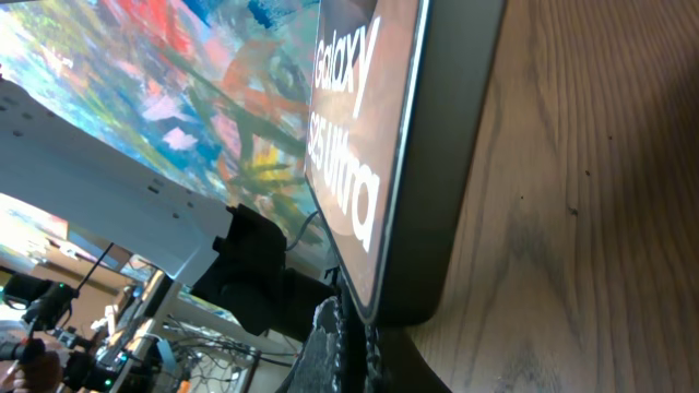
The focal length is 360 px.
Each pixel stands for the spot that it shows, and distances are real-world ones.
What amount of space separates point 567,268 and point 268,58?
2.640 feet

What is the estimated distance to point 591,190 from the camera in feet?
0.807

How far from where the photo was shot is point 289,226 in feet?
5.018

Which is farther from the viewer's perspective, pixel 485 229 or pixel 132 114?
pixel 132 114

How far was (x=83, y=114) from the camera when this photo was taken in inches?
49.29

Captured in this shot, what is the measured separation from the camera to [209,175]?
1360 mm

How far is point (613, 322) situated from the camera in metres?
0.195

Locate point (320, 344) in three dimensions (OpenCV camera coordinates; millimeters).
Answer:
(-5, 29, 68)

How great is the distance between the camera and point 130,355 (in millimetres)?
1220

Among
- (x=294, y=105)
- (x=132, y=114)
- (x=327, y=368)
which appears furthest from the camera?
(x=132, y=114)

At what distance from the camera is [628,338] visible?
0.608ft

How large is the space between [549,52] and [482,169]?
142mm

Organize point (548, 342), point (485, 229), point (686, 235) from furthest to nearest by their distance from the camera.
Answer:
point (485, 229)
point (548, 342)
point (686, 235)

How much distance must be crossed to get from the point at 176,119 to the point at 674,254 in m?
1.229

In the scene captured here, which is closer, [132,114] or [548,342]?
[548,342]

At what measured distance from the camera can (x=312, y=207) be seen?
1.359 metres

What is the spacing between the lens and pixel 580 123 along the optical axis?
0.284 metres

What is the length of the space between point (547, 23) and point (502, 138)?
157 millimetres

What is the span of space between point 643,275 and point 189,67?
3.376 ft

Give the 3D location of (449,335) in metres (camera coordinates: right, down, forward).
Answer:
(0.081, 0.111, 0.277)

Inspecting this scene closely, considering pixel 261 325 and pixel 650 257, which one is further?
pixel 261 325

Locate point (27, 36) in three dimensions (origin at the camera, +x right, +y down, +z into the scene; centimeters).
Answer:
(-92.3, -45.9, 101.9)

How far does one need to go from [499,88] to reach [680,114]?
0.190m
